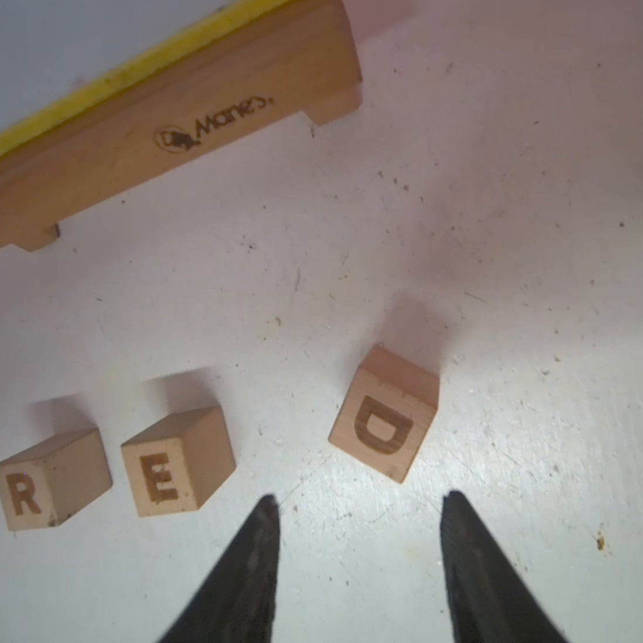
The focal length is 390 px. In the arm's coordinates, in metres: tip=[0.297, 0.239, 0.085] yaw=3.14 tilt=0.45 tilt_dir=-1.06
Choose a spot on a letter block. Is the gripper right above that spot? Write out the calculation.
Letter block: pixel (390, 407)
Going straight down, the gripper lands at: (398, 436)
Gap right in the image ≈ -0.003 m
Gap up in the image ≈ 0.010 m
Image right, in the arm's axes = (cos(yaw), sin(yaw)) = (cos(3.14), sin(3.14)) = (-1.000, 0.002)
Image up, in the arm's axes = (-sin(yaw), cos(yaw)) = (-0.002, -1.000)
Move = gap right · image right + gap up · image up = -0.003 · (-1.000, 0.002) + 0.010 · (-0.002, -1.000) = (0.003, -0.010) m
Target = tip + move = (0.297, 0.239) + (0.003, -0.010) = (0.300, 0.229) m
Distance to move = √(0.003² + (-0.010)²) = 0.010 m
Lined up (within 0.02 m)? 0.010 < 0.02, so yes
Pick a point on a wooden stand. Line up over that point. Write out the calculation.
Wooden stand: pixel (284, 65)
Going straight down, the gripper lands at: (398, 436)
Gap right in the image ≈ -0.030 m
Gap up in the image ≈ 0.109 m
Image right, in the arm's axes = (cos(yaw), sin(yaw)) = (cos(3.14), sin(3.14)) = (-1.000, 0.002)
Image up, in the arm's axes = (-sin(yaw), cos(yaw)) = (-0.002, -1.000)
Move = gap right · image right + gap up · image up = -0.030 · (-1.000, 0.002) + 0.109 · (-0.002, -1.000) = (0.030, -0.109) m
Target = tip + move = (0.297, 0.239) + (0.030, -0.109) = (0.327, 0.130) m
Distance to move = √(0.030² + (-0.109)²) = 0.113 m
Lined up already (within 0.02 m)? 0.113 ≥ 0.02, so no
